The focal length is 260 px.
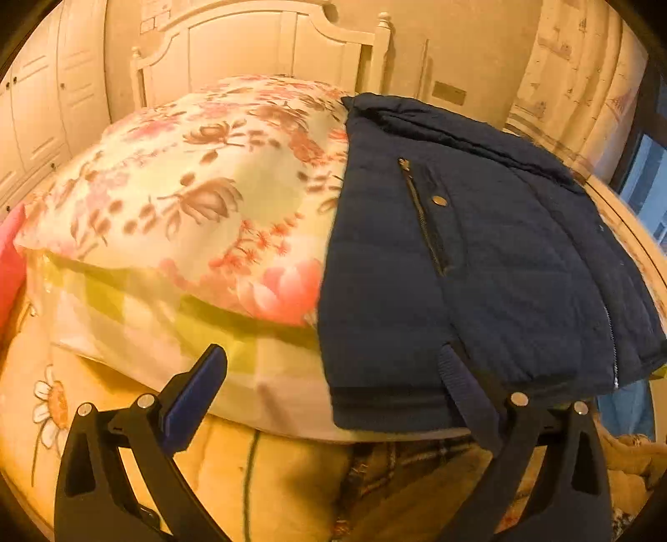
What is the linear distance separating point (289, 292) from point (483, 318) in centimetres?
11.7

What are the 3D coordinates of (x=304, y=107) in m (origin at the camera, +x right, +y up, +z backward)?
(-0.044, 0.261, -0.343)

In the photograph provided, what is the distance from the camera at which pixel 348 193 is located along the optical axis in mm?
206

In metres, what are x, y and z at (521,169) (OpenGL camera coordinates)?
(0.333, 0.182, -0.333)

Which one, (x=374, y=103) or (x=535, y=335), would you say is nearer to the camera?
(x=535, y=335)

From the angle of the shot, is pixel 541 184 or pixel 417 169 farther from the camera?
pixel 541 184

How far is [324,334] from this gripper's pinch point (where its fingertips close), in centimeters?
0.7

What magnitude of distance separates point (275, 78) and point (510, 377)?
0.65m

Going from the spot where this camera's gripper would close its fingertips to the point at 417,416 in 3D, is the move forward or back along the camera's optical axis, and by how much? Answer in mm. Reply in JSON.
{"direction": "back", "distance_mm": 27}

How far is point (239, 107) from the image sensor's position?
0.29 meters

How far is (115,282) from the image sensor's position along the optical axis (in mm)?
133

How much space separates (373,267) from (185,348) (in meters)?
0.13

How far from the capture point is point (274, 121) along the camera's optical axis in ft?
0.91

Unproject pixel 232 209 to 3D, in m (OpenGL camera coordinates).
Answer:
(-0.074, 0.047, -0.176)

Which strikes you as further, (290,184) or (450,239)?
(290,184)

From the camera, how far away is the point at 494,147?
333 mm

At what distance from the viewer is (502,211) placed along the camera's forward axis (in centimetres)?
21.8

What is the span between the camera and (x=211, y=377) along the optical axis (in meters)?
0.09

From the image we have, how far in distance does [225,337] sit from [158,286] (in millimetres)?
56

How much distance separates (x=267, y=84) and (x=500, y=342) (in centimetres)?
54.6

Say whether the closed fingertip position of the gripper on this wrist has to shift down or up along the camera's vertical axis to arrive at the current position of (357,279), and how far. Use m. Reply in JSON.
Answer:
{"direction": "up", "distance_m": 0.031}

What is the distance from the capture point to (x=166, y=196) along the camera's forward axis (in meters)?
0.16

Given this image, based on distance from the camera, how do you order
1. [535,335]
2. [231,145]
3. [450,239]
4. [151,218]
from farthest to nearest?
[231,145], [450,239], [151,218], [535,335]

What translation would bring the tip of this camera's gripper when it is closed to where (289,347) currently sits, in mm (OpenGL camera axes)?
(-25, -8, -13)

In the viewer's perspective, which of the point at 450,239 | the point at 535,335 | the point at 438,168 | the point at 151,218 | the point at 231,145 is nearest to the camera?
the point at 535,335

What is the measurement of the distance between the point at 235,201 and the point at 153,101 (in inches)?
70.81

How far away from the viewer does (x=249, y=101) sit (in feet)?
1.03
